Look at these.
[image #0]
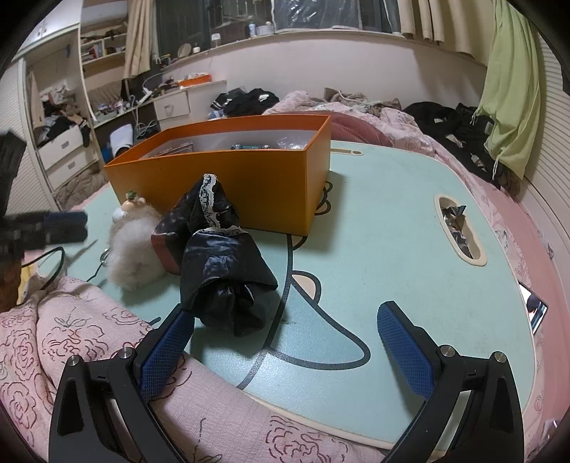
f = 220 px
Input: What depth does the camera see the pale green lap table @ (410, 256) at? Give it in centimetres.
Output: 14.3
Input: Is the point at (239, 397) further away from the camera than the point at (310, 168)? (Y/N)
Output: N.
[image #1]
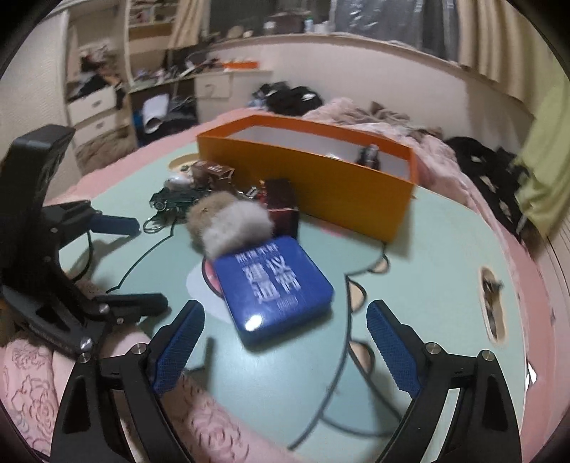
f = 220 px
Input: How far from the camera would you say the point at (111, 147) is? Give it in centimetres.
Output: 123.9
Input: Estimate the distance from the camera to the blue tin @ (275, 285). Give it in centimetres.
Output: 12.9
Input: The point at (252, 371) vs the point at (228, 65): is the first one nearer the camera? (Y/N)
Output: Y.
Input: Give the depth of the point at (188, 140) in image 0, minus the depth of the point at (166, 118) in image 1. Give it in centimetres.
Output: -107.5
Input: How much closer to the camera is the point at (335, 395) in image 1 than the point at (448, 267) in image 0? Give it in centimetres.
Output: 2.9
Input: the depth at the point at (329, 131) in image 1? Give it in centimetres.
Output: 26.5
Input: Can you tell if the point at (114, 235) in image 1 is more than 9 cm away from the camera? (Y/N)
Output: Y.
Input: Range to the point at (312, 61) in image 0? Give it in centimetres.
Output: 101.4
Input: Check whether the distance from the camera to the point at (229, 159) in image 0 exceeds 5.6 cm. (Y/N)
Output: Y.
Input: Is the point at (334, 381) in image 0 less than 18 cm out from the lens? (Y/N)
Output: Y.
